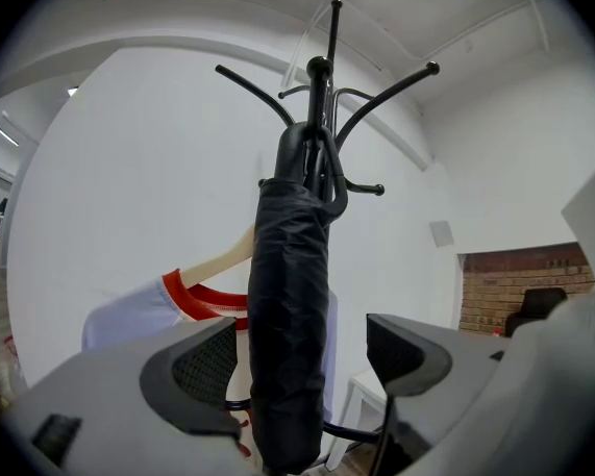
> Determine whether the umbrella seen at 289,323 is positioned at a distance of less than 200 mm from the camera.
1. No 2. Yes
2
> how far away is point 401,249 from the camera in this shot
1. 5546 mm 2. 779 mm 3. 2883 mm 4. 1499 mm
2
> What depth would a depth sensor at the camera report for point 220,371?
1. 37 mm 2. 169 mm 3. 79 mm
3
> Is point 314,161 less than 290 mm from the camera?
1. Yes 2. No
1
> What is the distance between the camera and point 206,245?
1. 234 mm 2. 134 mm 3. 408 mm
3
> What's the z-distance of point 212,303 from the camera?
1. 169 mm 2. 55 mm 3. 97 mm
1
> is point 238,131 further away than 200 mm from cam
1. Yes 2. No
1
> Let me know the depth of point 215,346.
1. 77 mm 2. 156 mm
1
